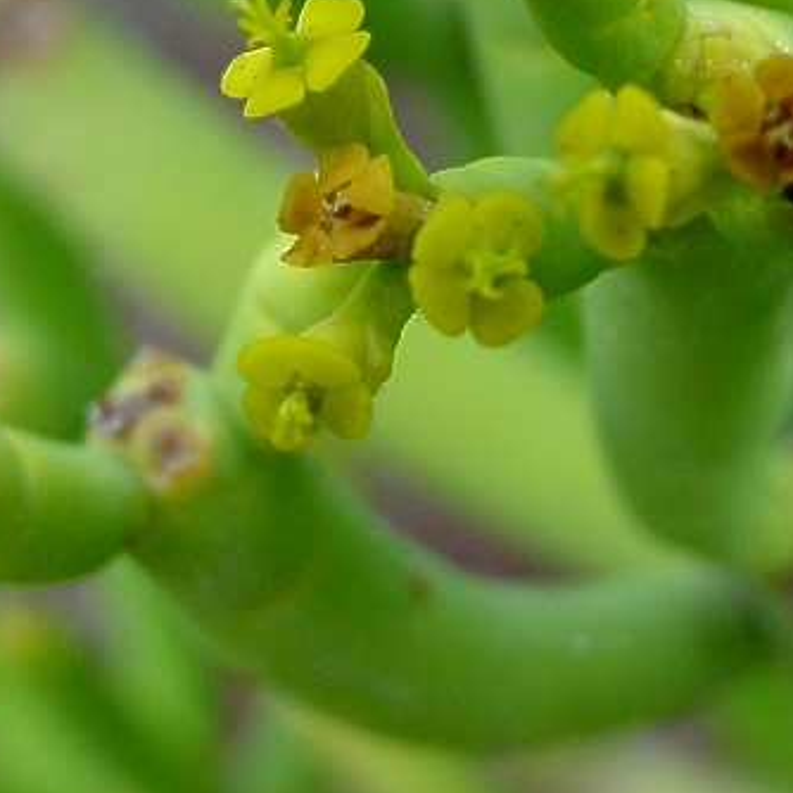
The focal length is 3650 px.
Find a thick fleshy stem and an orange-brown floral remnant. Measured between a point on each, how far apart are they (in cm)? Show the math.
Thick fleshy stem: pixel (416, 608), depth ~ 13.9 cm
Orange-brown floral remnant: pixel (347, 210), depth ~ 11.5 cm
Difference across the image ~ 1.7 cm
Depth difference = 13.9 - 11.5 = 2.4 cm
Total distance = sqrt(difference across the image**2 + depth difference**2) = sqrt(1.7**2 + 2.4**2) = 2.9 cm
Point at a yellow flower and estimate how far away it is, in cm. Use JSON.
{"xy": [616, 167], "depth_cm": 11.4}
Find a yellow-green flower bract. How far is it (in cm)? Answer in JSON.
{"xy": [478, 267], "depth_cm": 11.5}
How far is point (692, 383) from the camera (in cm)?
13.4
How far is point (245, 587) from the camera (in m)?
0.131
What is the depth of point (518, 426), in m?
0.207
